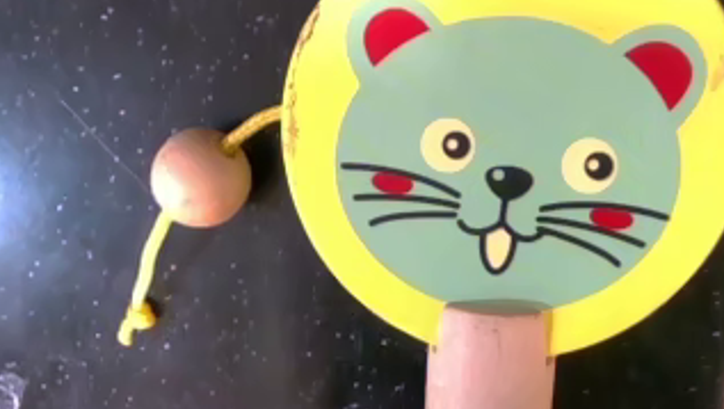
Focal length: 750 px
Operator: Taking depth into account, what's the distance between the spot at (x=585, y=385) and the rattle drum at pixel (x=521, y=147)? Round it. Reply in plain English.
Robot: I get 4 centimetres.
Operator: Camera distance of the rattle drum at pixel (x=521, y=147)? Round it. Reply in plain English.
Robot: 8 centimetres.
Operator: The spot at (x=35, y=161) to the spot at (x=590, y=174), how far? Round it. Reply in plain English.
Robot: Roughly 7 centimetres.
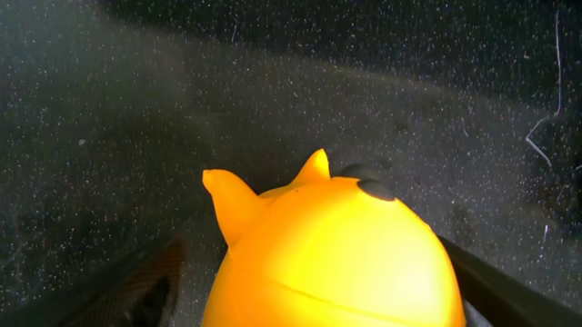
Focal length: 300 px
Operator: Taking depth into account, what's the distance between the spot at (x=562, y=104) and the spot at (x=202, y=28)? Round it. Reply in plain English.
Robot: I get 25 centimetres.
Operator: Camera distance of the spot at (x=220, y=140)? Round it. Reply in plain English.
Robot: 19 centimetres.
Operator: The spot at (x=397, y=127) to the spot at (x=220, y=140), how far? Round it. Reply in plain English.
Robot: Roughly 12 centimetres.
